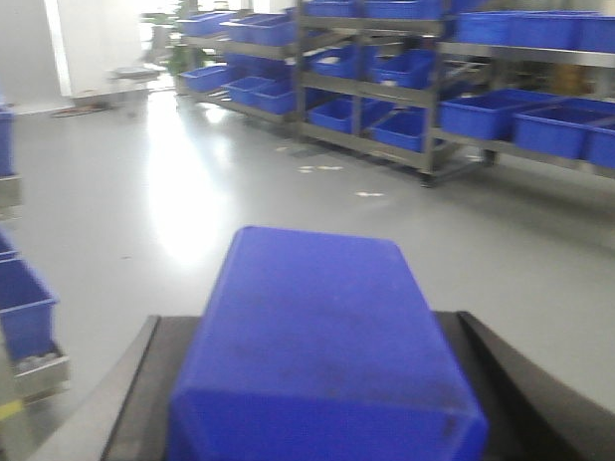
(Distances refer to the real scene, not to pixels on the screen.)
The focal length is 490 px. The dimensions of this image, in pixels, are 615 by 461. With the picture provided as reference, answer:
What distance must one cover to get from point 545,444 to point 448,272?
210.8cm

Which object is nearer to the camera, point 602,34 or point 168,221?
point 602,34

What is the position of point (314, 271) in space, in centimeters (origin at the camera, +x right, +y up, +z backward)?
(0.2, -0.9, -10.7)

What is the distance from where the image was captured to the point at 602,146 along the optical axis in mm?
2136

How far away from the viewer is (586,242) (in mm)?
2282

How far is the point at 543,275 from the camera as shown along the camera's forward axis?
204.8 cm

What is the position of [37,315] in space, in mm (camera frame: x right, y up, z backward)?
(-521, -163, -966)

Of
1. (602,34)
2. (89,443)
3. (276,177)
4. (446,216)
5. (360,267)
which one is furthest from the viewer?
(276,177)

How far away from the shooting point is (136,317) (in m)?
1.985

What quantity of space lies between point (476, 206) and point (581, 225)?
20.11 inches

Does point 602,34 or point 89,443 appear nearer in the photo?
point 89,443

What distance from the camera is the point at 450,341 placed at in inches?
4.07

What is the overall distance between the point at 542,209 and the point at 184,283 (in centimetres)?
188.0

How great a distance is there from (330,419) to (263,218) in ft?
8.678

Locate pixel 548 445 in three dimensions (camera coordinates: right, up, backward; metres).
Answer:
(0.036, -0.032, -0.075)

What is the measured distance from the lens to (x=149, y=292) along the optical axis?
2.057 meters

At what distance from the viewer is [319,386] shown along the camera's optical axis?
0.074 meters

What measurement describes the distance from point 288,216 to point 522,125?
4.176ft

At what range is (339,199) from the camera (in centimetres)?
290.9

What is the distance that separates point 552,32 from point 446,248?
43.43 inches

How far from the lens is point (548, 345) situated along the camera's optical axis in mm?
1653

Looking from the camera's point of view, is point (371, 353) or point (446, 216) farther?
point (446, 216)

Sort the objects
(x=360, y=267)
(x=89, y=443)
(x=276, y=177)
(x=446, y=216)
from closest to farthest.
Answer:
(x=89, y=443)
(x=360, y=267)
(x=446, y=216)
(x=276, y=177)
